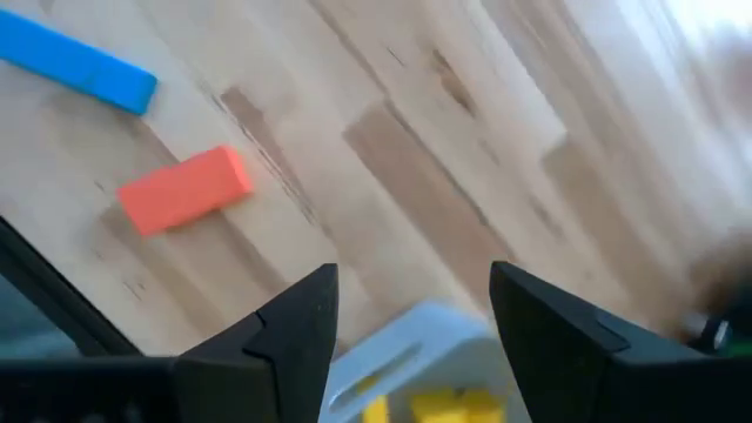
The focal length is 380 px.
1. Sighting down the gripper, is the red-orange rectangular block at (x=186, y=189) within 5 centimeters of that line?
nope
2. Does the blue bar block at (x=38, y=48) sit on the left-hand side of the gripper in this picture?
yep
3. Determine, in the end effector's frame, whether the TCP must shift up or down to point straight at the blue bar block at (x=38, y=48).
Move the gripper up.
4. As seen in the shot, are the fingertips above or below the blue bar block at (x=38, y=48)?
In the shot, the fingertips are below the blue bar block at (x=38, y=48).
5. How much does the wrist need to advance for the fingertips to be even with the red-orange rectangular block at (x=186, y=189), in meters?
That'd be 0.101 meters.
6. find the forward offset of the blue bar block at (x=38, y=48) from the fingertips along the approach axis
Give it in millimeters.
I'd say 124 millimeters.
